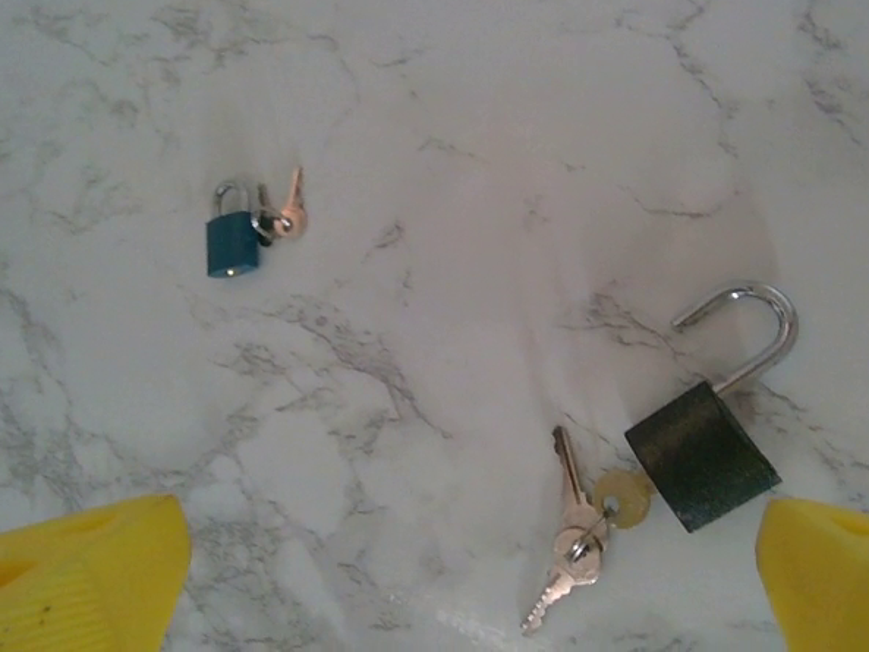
To stretch a string straight from the camera to one object, which needs the shorter string, the small blue padlock at pixel (227, 246) or the dark padlock at pixel (702, 454)? Answer in JSON.
Answer: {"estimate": "the dark padlock"}
If the small blue padlock at pixel (227, 246) and the dark padlock at pixel (702, 454) were both pushed leftward across the camera's view, which of the small blue padlock at pixel (227, 246) or the dark padlock at pixel (702, 454) would be in the lead? Answer in JSON.
Answer: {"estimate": "the small blue padlock"}
If the image were mirrored left-to-right, which side would the dark padlock at pixel (702, 454) be on relative to the small blue padlock at pixel (227, 246), left or right? Answer in JSON.
Answer: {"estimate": "left"}
Suppose the image is mirrored top-to-bottom; is the small blue padlock at pixel (227, 246) then positioned higher in it than the keys at pixel (573, 534)? Answer in JSON.
Answer: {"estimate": "no"}
If a lamp at the camera lit two equally pale objects, which would get less light, the dark padlock at pixel (702, 454) or the small blue padlock at pixel (227, 246)? Answer in JSON.
Answer: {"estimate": "the small blue padlock"}
